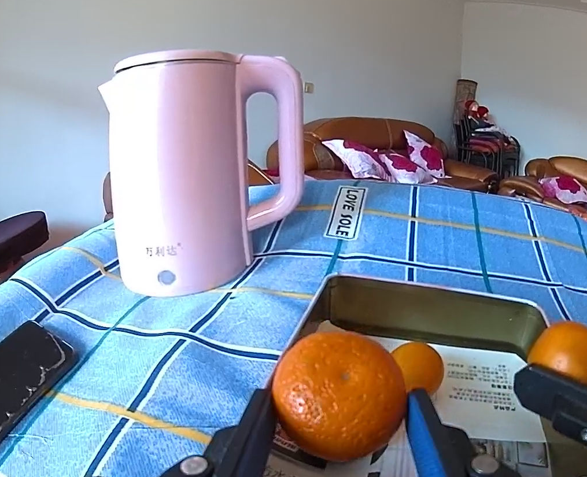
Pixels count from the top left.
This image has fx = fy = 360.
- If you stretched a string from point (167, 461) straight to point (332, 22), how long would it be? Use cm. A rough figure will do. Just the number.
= 318
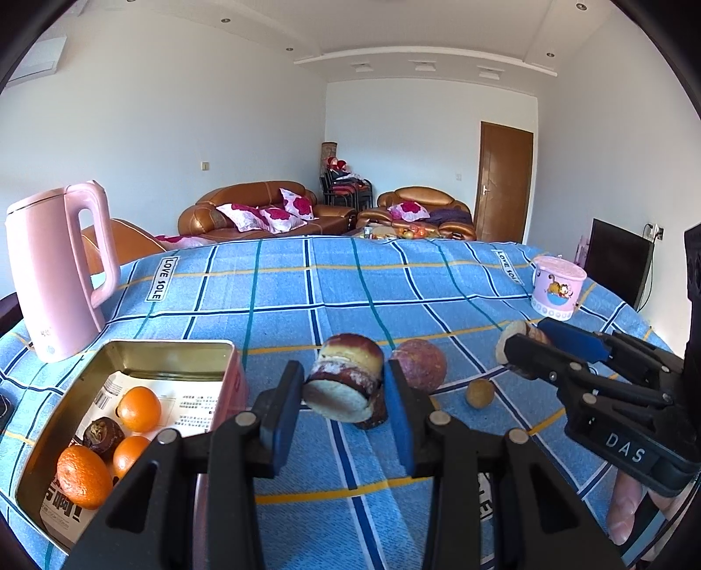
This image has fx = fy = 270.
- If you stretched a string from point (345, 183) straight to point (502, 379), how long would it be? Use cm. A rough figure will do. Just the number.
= 392
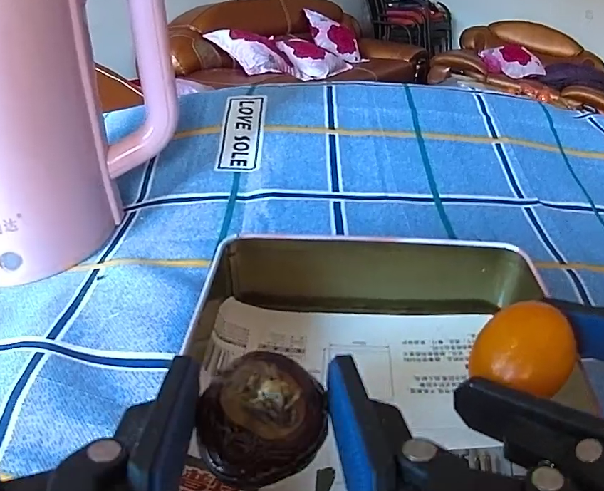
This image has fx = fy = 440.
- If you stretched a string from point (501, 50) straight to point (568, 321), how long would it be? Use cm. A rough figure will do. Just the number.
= 356
